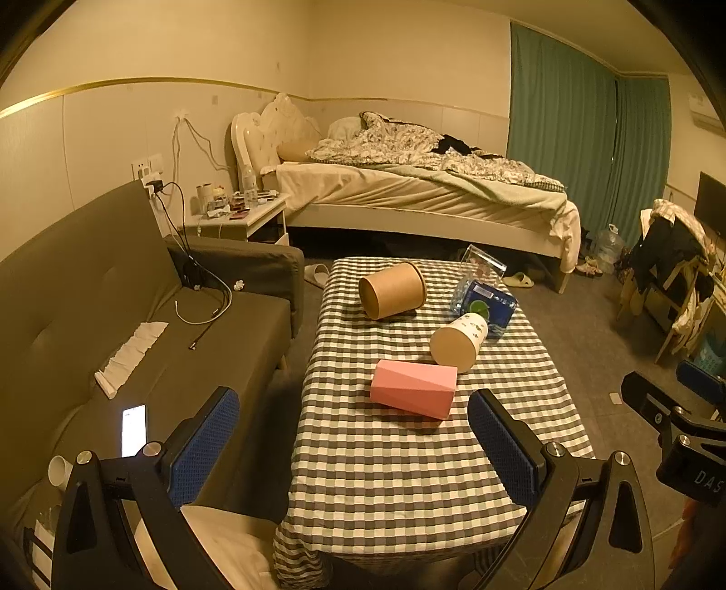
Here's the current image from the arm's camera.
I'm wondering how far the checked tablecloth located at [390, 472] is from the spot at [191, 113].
1.509 metres
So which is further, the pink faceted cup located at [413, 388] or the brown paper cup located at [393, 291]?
the brown paper cup
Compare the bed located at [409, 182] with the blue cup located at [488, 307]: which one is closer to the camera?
the blue cup
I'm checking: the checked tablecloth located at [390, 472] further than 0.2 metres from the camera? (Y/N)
Y
